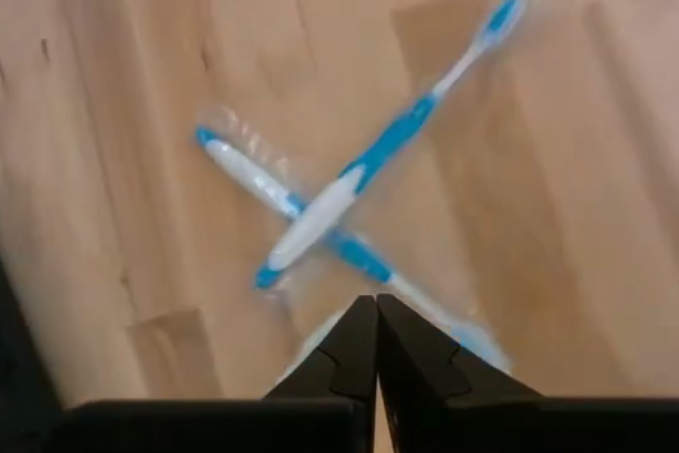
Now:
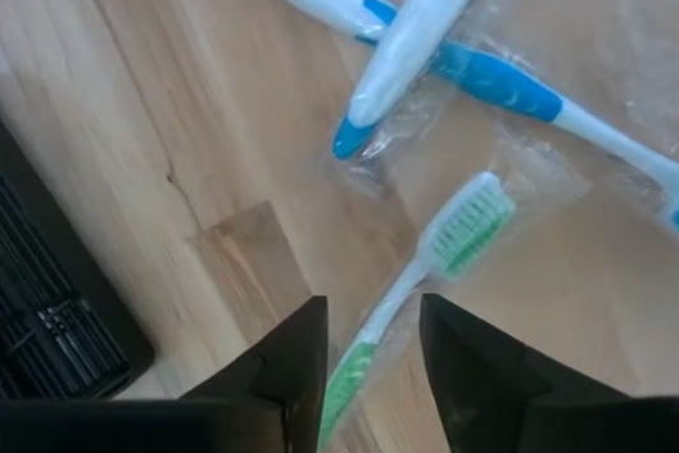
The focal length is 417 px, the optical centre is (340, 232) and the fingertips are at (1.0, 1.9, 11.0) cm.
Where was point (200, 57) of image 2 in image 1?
[169, 201]
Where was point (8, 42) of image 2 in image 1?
[7, 148]
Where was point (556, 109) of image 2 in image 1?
[388, 276]
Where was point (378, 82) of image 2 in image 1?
[289, 245]
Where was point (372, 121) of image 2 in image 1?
[283, 267]
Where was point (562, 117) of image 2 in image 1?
[391, 280]
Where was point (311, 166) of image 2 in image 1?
[236, 289]
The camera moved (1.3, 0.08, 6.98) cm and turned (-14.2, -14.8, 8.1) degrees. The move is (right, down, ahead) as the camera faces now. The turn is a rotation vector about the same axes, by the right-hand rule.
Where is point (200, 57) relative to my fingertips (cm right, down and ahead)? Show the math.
Match in image 1: (169, 201)
Lens distortion: small
With the camera's turn undone = (169, 201) rotated by (14.2, 14.8, -8.1) degrees = (271, 116)
Parallax in x = 271 - 200 = 71 px
Pixels from centre = 271 - 340 = -69 px
Depth = (focal length · move right - pixels from centre · move ahead) / parallax = (417 · 1.3 - (-69) · 6.98) / 71 = (542.1 - (-481.62)) / 71 = 1023.72 / 71 = 14.4 cm
Right of the camera = (x - centre x) · depth / focal length = (200 - 340) · 14.4 / 417 = -4.8 cm
Down from the camera = (y - centre y) · depth / focal length = (57 - 232) · 14.4 / 417 = -6.0 cm
From the fingertips = (right, down, depth) - fingertips = (-4.8, -6.0, 14.4) - (1.0, 1.9, 11.0) = (-5.8, -7.9, 3.4) cm
Between the fingers? no
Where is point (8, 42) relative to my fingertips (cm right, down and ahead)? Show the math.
Match in image 1: (7, 148)
Lens distortion: small
With the camera's turn undone = (7, 148) rotated by (14.2, 14.8, -8.1) degrees = (128, 93)
Parallax in x = 128 - 8 = 120 px
Pixels from centre = 128 - 340 = -212 px
Depth = (focal length · move right - pixels from centre · move ahead) / parallax = (417 · 1.3 - (-212) · 6.98) / 120 = (542.1 - (-1479.76)) / 120 = 2021.86 / 120 = 16.8 cm
Right of the camera ≈ -13.6 cm
Down from the camera ≈ -7.7 cm
From the fingertips = (right, down, depth) - fingertips = (-13.6, -7.7, 16.8) - (1.0, 1.9, 11.0) = (-14.6, -9.6, 5.8) cm
Between the fingers? no
